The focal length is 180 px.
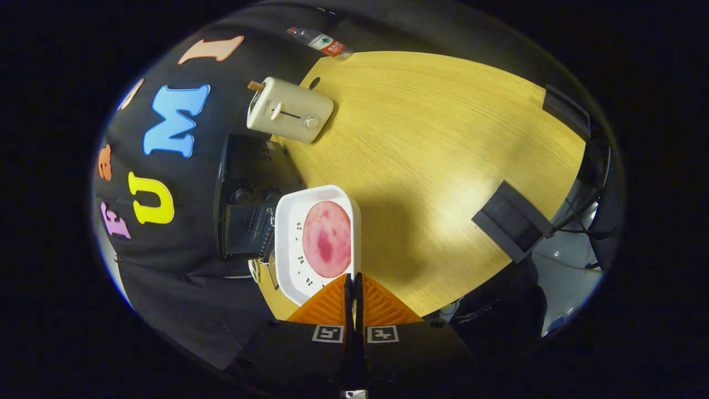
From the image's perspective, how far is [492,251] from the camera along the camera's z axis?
13.6cm

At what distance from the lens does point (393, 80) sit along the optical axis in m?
0.258

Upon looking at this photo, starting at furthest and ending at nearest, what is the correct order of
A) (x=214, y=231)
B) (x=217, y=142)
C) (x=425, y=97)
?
1. (x=214, y=231)
2. (x=217, y=142)
3. (x=425, y=97)

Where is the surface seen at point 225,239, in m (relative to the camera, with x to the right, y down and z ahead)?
(-0.349, 0.107, 0.358)

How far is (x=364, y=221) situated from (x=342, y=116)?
0.877 ft

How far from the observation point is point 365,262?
251 millimetres

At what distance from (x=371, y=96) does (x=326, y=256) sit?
0.339 meters

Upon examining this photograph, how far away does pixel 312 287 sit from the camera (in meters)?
0.194

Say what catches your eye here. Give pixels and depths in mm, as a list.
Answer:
- black toaster oven [246,204]: 310 mm
- glossy white square tray [288,233]: 239 mm
- grained wooden table [432,138]: 198 mm

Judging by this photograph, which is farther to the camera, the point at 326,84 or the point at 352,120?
the point at 326,84

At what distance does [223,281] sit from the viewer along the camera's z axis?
27.91 inches

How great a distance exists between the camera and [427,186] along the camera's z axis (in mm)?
198

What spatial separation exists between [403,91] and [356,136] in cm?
13.0

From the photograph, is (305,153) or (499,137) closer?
(499,137)

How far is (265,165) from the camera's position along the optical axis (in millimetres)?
373

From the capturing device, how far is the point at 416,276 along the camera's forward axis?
7.57 inches

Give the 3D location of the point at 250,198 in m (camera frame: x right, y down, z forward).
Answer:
(-0.218, -0.011, 0.307)

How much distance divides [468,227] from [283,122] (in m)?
0.377
